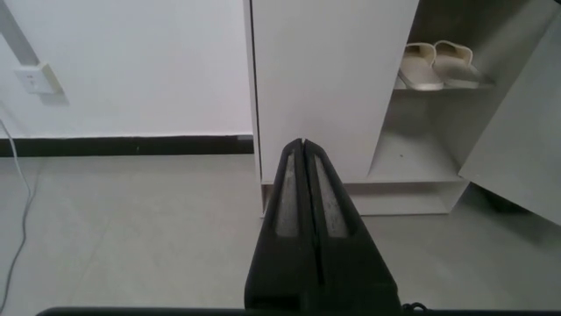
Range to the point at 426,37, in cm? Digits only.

73.3

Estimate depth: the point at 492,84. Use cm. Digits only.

59.0

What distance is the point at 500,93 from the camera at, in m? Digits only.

0.575

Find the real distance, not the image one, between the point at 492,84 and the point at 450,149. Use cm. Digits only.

20.5

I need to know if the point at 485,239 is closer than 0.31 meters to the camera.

nope

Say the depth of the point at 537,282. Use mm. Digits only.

674

